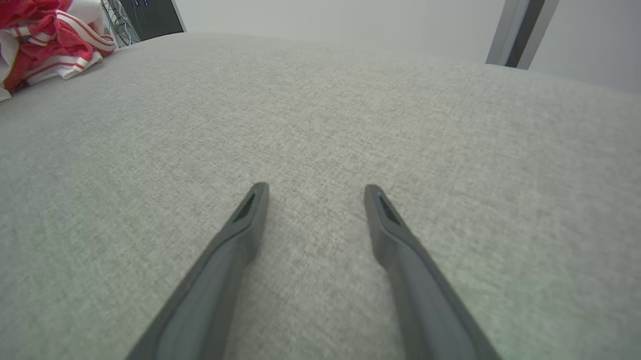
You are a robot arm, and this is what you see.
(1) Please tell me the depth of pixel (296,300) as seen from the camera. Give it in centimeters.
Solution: The depth is 7.6cm.
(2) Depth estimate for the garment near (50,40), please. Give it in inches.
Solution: 11.3in from the camera.
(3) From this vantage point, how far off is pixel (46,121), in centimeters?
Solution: Roughly 19.4cm from the viewpoint.
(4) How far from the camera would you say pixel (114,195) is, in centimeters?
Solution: Maybe 11.8cm.
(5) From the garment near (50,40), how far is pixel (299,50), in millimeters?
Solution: My estimate is 321mm.
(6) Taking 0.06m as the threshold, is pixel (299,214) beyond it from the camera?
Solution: Yep.
